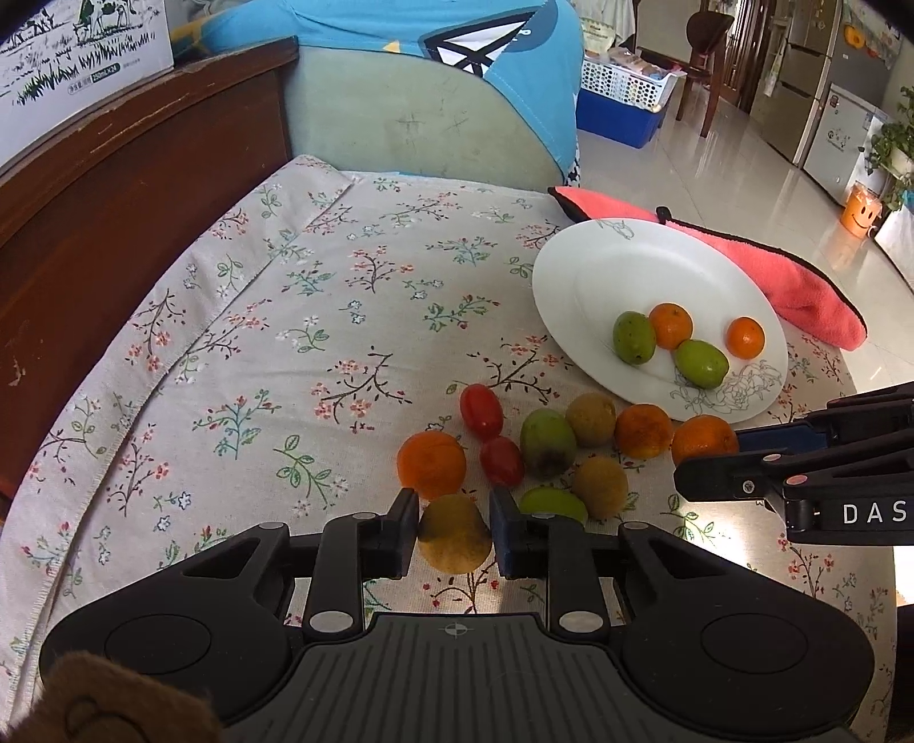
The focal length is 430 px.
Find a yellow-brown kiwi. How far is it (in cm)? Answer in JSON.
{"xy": [455, 535], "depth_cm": 13.6}
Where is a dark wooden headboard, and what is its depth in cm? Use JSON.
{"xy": [115, 229], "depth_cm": 19.9}
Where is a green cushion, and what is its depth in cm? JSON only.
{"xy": [423, 126], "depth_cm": 38.1}
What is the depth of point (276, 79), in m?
0.323
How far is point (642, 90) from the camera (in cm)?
121.5
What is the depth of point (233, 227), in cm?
29.5
